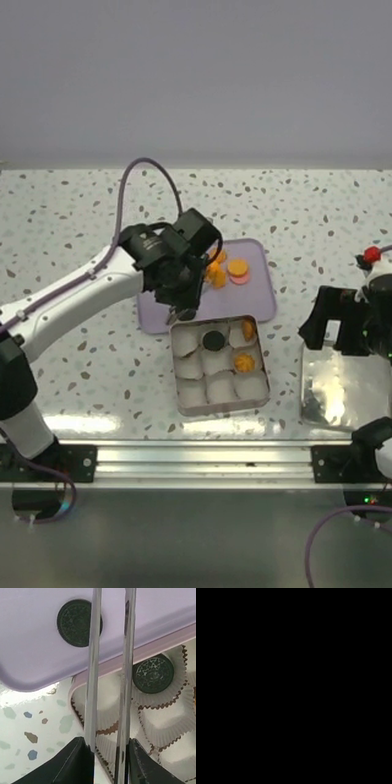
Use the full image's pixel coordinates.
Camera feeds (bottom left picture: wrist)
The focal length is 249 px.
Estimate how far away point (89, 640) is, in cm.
25.3
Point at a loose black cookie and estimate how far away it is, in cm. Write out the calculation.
Pixel: (72, 622)
Edges: (71, 645), (75, 599)
Size in pixels = √((75 − 71)² + (645 − 599)²) = 46 px
Real size ≈ 4.4 cm
Distance = focal length × real size ÷ size in pixels = 249 × 4.4 ÷ 46 = 23.8 cm
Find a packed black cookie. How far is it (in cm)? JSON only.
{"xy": [153, 674], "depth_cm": 27.0}
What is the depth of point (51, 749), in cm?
31.6
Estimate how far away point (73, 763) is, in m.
0.102
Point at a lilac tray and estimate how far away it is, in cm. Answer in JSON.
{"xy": [7, 604], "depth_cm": 24.5}
